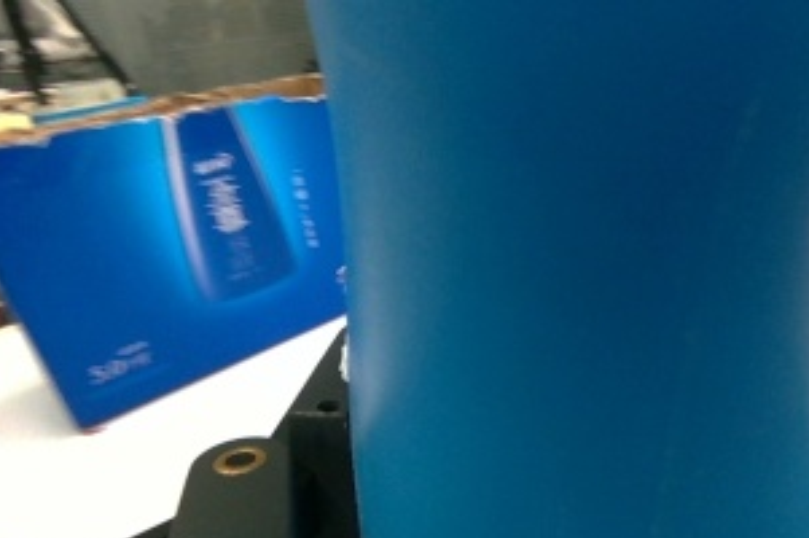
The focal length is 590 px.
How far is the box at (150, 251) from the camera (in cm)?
35.6
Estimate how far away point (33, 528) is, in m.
0.28
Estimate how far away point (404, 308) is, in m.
0.05
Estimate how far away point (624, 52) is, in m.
0.04
